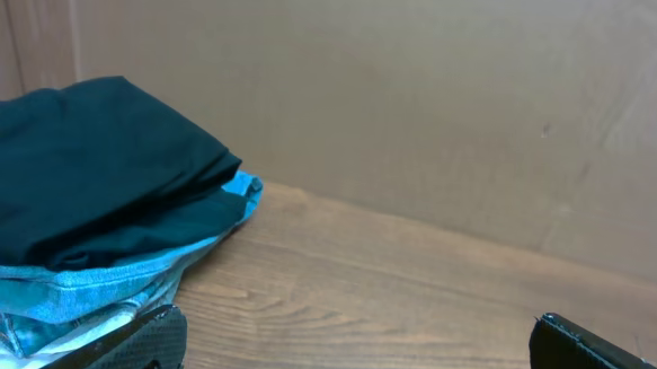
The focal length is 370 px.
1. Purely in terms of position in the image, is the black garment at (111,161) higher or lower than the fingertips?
Higher
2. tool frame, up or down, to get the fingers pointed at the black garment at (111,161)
Down
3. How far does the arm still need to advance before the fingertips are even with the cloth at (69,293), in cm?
12.9 cm
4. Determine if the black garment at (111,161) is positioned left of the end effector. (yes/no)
Yes
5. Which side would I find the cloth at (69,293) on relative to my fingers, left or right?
Left
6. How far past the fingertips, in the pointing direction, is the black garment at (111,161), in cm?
20.0 cm
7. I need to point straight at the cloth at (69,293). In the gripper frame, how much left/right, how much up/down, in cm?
20.7 cm to the left and 10.2 cm down
